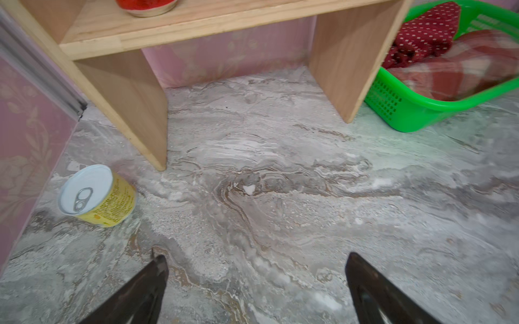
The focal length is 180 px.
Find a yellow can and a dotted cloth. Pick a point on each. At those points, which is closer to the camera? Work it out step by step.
Yellow can: at (98, 197), depth ≈ 25.5 cm
Dotted cloth: at (424, 36), depth ≈ 36.1 cm
Compare the depths: 25.5 < 36.1
Closer to the camera: yellow can
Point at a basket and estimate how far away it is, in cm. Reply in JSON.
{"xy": [408, 110], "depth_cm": 31.3}
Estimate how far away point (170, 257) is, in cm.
26.7
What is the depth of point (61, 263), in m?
0.27
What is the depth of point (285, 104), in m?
0.42
